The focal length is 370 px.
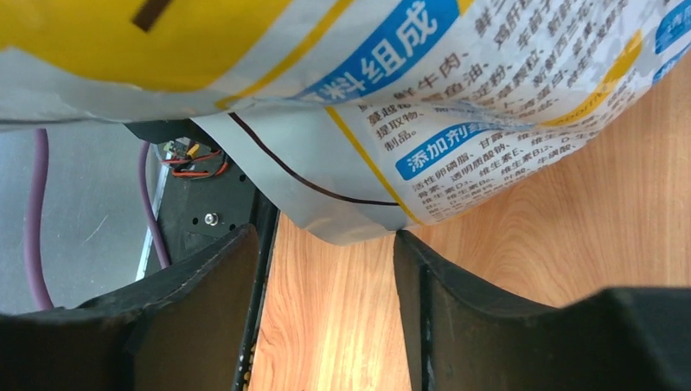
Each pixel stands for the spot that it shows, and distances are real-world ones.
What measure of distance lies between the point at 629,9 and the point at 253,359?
0.283 meters

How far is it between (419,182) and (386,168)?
1.4cm

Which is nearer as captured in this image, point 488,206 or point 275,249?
point 488,206

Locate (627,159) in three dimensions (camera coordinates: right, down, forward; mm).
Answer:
(155, -20, 204)

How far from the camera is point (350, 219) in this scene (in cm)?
12.9

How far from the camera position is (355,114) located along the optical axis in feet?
0.292

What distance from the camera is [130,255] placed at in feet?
1.111

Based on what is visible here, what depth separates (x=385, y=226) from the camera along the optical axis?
0.136 m

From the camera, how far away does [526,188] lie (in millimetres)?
222

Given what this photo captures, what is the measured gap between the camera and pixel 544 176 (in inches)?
8.62

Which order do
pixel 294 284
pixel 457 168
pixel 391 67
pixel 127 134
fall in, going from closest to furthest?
pixel 391 67 < pixel 457 168 < pixel 294 284 < pixel 127 134

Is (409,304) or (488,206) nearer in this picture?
(409,304)

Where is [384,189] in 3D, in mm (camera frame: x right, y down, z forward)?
(12, -2, 112)

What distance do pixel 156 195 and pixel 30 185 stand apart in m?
0.212

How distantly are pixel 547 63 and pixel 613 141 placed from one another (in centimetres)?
17.4

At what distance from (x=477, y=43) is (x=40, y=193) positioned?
511 mm

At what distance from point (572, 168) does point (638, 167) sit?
0.031 metres

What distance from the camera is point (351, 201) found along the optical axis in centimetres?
11.8

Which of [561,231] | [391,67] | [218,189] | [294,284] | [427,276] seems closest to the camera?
[391,67]

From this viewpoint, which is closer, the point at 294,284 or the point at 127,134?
the point at 294,284

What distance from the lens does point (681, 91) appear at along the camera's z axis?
200 mm

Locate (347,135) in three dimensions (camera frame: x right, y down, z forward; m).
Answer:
(0.000, -0.015, 0.094)

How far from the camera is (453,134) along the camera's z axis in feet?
0.340
